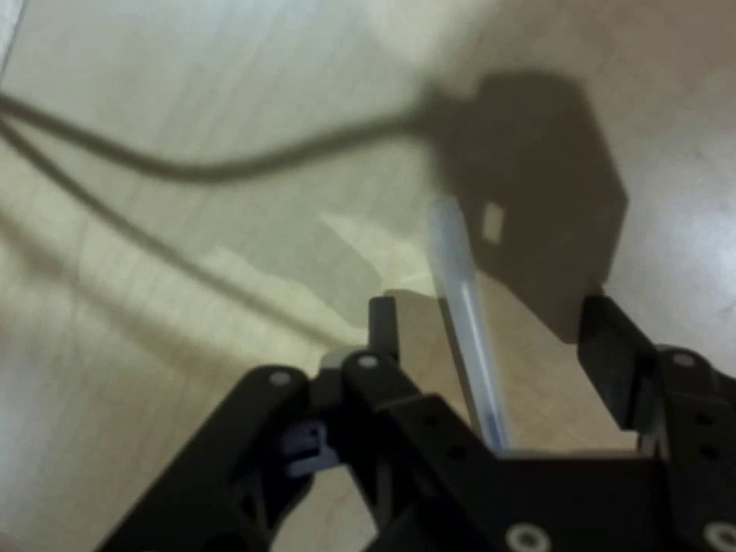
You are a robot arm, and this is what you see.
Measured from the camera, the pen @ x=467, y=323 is 17.3 cm away.
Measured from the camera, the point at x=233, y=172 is 16.3 cm away.
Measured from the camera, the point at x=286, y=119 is 15.5 cm away.
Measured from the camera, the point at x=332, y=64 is 14.8 cm away.
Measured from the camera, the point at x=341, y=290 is 17.6 cm away.
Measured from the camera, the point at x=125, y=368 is 19.9 cm away.
